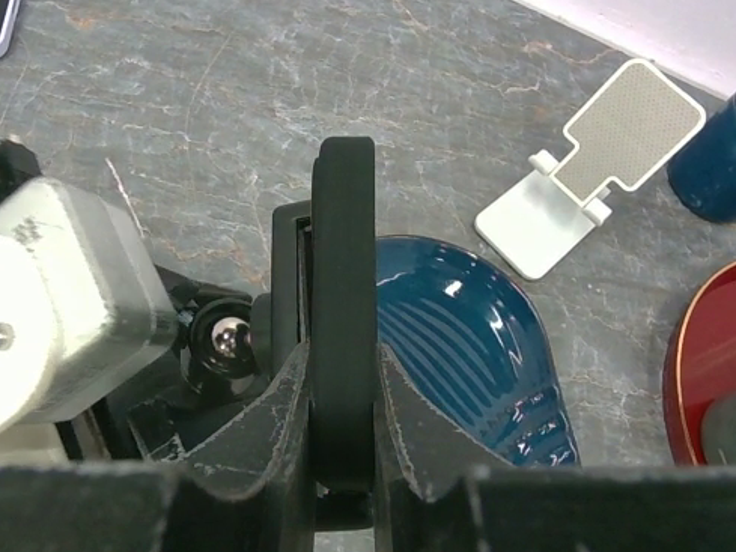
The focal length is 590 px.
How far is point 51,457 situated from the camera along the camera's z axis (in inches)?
6.05

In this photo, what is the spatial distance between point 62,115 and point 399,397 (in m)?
0.400

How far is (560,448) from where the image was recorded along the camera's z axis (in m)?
0.352

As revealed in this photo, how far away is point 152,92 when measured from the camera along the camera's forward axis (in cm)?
43.6

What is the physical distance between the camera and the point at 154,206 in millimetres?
393

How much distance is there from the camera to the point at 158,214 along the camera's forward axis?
1.283ft

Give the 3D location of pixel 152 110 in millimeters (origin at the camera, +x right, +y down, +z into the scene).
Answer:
(-159, -122, 428)

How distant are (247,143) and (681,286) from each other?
357mm

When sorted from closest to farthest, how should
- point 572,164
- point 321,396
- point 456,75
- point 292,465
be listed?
point 292,465, point 321,396, point 572,164, point 456,75

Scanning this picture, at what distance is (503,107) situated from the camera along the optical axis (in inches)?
20.41

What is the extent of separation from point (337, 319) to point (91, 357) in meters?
0.058

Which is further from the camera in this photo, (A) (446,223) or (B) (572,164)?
(A) (446,223)

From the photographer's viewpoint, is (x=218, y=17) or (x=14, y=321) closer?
(x=14, y=321)

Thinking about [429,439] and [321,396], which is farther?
[321,396]

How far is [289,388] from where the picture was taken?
0.110 meters

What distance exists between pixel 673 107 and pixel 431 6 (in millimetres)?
266

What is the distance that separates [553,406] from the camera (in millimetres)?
364

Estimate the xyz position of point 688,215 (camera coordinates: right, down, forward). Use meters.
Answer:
(0.276, -0.052, 0.512)

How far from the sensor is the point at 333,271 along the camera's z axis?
4.52 inches

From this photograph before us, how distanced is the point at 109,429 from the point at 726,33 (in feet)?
2.171

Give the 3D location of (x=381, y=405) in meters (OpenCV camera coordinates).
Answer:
(0.002, 0.023, 0.103)

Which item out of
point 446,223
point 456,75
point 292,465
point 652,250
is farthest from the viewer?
point 456,75

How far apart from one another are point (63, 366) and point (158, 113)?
34.7 cm
